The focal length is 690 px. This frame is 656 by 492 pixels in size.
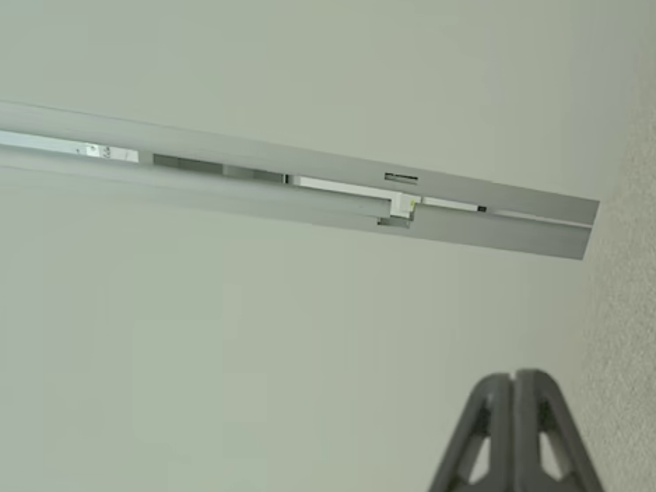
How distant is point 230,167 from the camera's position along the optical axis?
80.2 cm

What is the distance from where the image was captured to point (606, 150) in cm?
71.8

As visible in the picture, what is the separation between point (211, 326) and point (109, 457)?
0.262 metres

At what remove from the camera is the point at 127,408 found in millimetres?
943

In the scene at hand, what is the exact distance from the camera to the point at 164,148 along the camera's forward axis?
2.583 ft

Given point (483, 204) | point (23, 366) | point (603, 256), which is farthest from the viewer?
point (23, 366)

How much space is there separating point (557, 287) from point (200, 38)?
463 mm

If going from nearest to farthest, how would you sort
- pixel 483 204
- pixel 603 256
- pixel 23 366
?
pixel 603 256 → pixel 483 204 → pixel 23 366

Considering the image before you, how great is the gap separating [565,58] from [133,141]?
0.450 metres

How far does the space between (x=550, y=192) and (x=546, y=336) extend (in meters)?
0.188

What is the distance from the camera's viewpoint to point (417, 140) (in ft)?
2.456

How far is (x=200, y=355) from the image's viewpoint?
0.899 metres

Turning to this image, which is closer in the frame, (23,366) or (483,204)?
(483,204)

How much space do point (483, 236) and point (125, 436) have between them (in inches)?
21.39

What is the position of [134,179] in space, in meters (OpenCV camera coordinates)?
(-0.196, -0.066, 0.805)

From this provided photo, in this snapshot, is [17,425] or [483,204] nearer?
[483,204]

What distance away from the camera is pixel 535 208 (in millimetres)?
764

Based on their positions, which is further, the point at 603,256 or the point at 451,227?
the point at 451,227

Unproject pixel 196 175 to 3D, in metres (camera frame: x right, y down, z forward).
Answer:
(-0.134, -0.072, 0.802)

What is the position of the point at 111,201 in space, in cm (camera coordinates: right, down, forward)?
(-22.5, -4.3, 81.9)

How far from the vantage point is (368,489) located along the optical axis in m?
0.981

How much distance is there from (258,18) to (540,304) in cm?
43.8

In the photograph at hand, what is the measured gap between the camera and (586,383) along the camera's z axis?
0.359m
